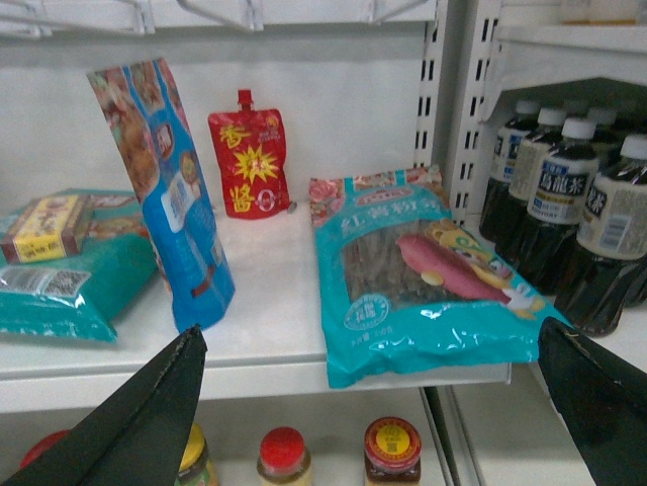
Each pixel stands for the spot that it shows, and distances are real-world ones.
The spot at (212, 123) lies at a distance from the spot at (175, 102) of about seventeen centimetres.
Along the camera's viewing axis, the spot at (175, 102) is thirty-six centimetres out.
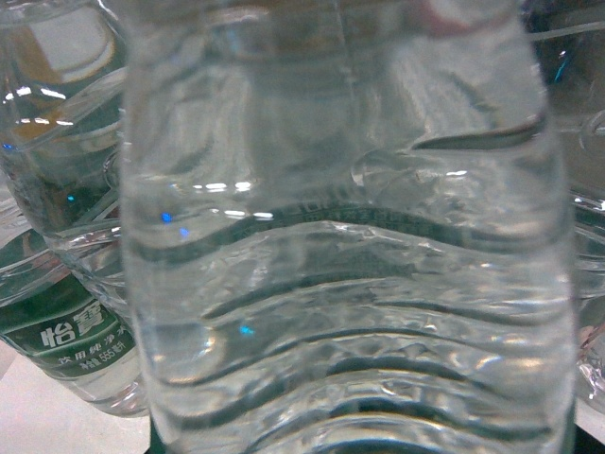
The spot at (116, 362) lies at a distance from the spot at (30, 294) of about seven centimetres.
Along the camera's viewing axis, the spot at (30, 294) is fourteen centimetres out.
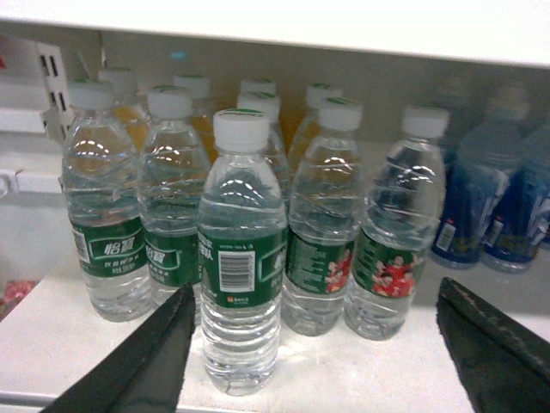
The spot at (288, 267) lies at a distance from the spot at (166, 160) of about fourteen centimetres.
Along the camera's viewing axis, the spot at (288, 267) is thirty-two centimetres out.
